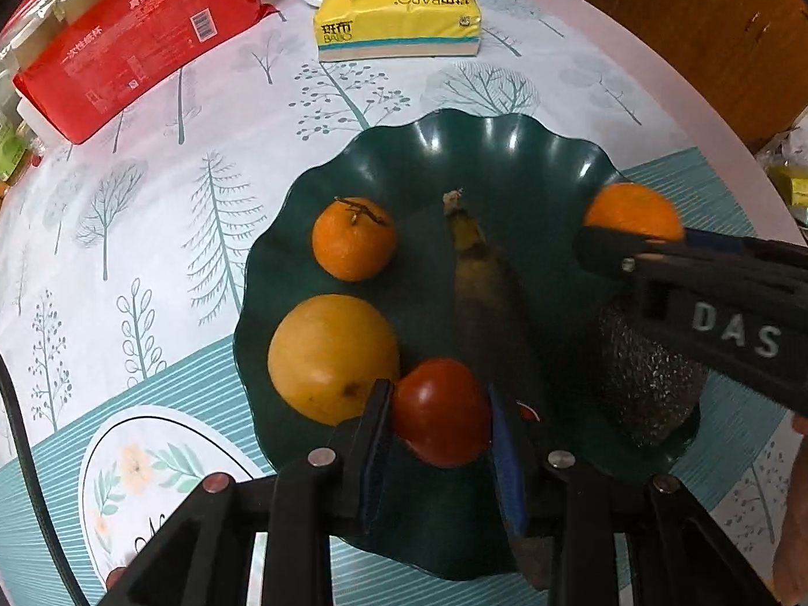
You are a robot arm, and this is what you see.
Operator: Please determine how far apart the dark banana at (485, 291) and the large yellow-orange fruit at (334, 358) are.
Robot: Approximately 59 mm.
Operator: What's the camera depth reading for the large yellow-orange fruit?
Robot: Approximately 117 mm.
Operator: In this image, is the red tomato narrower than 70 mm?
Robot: Yes.
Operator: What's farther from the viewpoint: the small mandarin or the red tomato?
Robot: The small mandarin.
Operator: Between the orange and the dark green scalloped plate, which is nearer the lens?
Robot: The orange.
